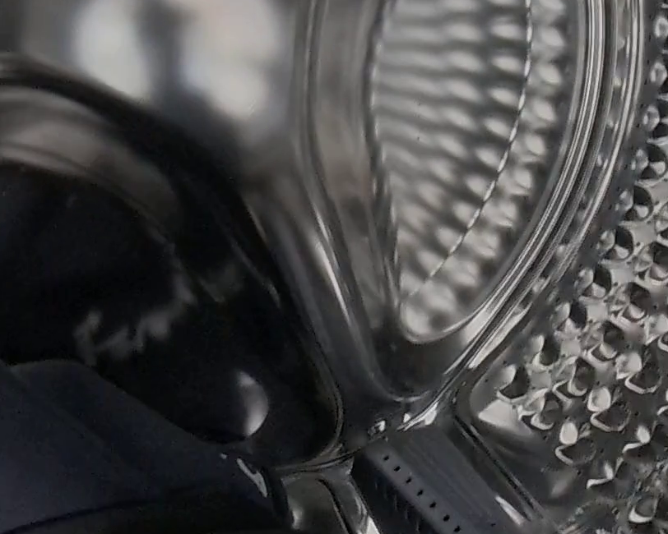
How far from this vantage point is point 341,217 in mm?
187

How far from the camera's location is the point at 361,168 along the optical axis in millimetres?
181

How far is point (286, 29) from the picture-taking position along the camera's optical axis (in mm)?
145

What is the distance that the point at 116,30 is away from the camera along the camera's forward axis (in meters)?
0.13

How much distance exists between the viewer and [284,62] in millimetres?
149

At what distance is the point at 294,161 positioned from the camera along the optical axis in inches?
6.58

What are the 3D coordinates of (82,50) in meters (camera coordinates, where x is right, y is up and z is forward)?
(-0.082, 0.077, 0.127)

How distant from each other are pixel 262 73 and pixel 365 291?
4.47 inches

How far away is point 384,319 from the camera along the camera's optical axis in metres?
0.23

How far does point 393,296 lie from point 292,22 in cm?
14.4

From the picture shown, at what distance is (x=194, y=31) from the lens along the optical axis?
0.14 m

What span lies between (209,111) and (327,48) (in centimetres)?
4.8

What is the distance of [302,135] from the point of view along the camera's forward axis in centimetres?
16.3

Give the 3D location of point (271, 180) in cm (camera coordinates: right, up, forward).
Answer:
(-2.4, 3.4, 16.8)

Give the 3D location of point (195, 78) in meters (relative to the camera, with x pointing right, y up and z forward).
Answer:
(-0.047, 0.068, 0.143)

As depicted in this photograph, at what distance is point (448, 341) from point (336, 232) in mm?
125
